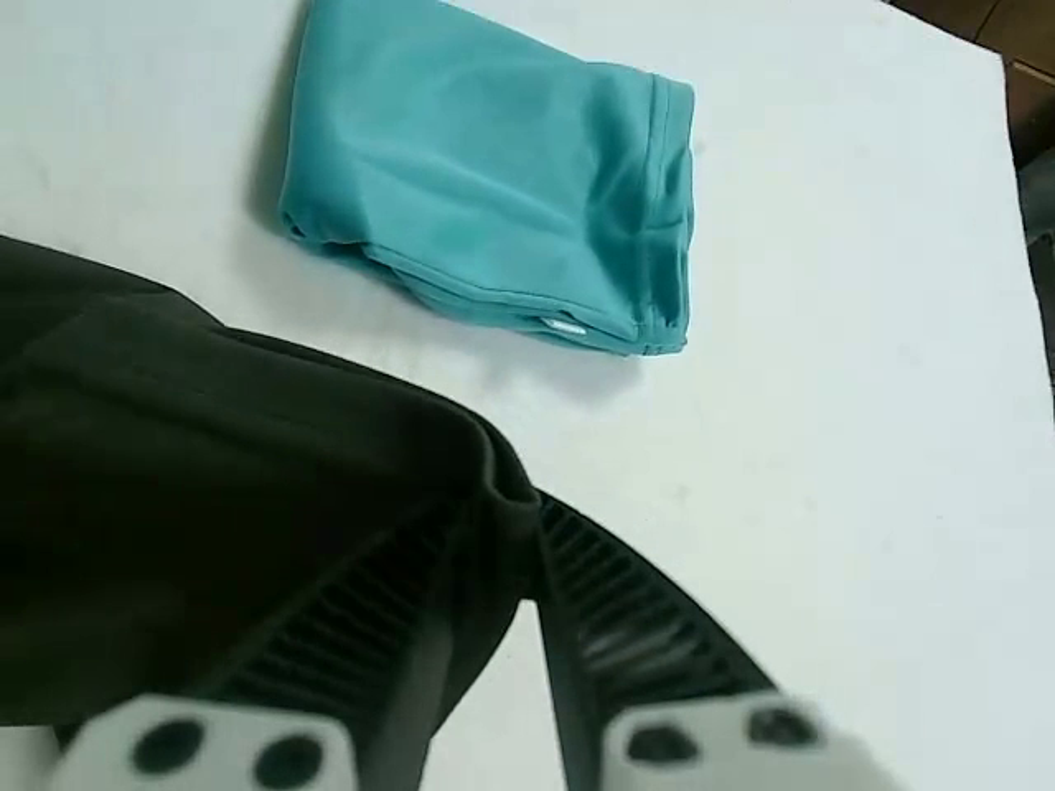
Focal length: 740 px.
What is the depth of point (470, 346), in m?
0.295
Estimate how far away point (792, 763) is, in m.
0.072
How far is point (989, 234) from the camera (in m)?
0.452
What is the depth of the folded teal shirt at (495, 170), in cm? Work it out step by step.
Physical size: about 15.6 cm
Opposite edges: (288, 123), (693, 215)
Size in pixels = sqrt((693 - 288)^2 + (215 - 123)^2) = 415 px
Distance from the camera = focal length * physical size / size in pixels = 740 * 15.6 / 415 = 27.8 cm
